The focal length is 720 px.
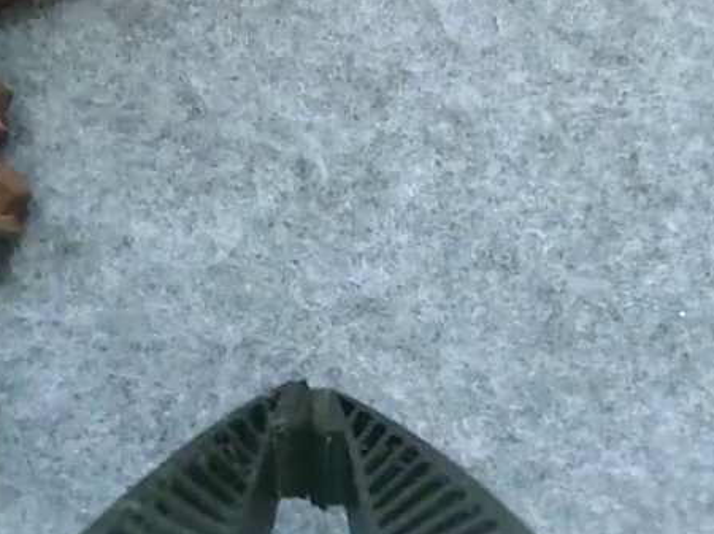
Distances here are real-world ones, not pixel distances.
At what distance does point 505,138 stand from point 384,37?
0.033 metres

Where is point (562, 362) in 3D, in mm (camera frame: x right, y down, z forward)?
(39, 18, 136)

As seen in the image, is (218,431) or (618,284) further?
(618,284)

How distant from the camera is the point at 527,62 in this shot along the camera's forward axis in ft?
0.475

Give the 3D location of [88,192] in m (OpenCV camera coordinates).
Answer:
(-0.055, -0.015, 0.150)

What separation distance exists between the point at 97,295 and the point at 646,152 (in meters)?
0.112

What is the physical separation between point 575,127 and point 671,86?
0.068ft

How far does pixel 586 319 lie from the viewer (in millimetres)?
137

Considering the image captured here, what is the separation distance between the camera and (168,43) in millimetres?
153

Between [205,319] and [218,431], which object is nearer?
[218,431]

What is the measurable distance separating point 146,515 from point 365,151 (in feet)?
0.265

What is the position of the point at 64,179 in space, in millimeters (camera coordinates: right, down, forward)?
(-60, -18, 151)

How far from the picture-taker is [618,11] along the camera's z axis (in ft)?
0.474

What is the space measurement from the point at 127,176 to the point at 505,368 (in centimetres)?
8.5

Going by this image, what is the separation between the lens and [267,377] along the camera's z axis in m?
0.141

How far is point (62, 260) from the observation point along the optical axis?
0.487ft

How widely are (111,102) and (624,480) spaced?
0.413 ft

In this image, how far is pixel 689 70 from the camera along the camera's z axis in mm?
141

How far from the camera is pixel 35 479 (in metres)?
0.142

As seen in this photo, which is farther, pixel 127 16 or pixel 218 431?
pixel 127 16

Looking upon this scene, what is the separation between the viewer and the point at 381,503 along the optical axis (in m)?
0.097
